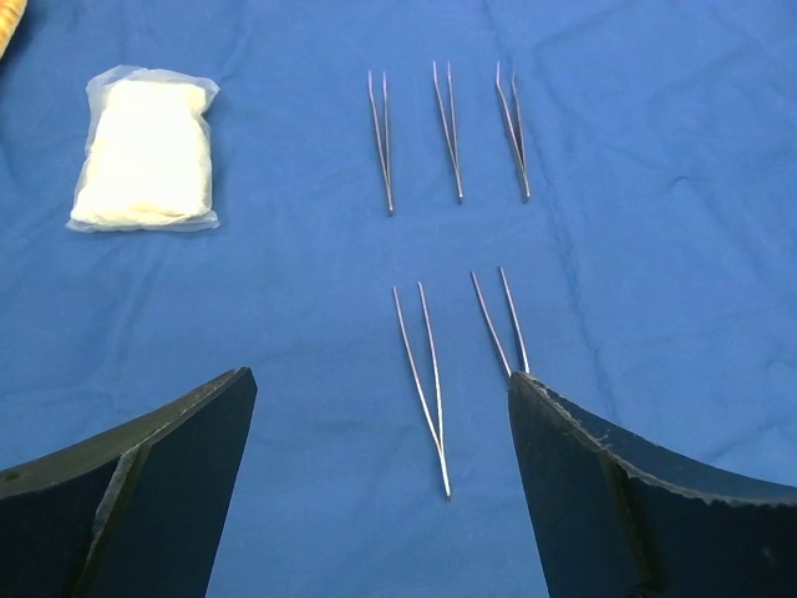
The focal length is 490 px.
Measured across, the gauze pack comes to 78 mm.
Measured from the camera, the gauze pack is 304 mm away.
